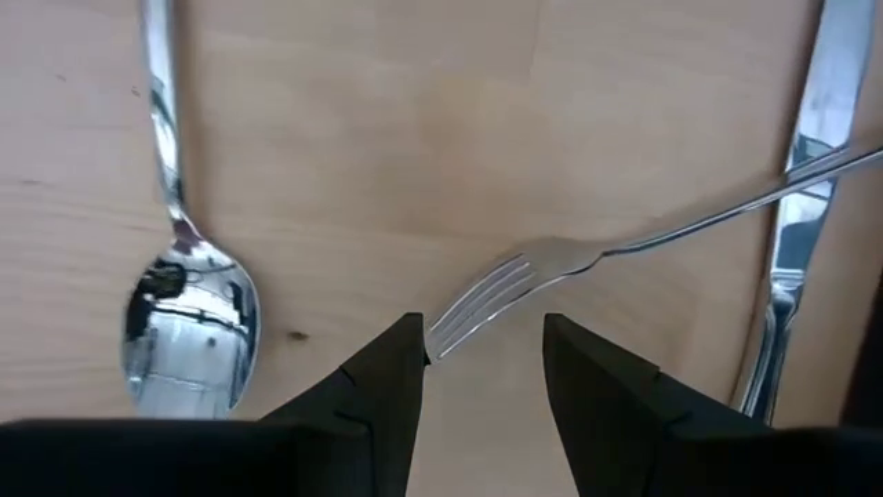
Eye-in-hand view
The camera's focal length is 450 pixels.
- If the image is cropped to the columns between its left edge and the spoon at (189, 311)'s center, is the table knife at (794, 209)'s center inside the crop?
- No
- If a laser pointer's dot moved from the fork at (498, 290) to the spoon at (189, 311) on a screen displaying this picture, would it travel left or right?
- Left
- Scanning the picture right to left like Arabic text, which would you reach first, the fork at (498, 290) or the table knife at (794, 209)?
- The table knife
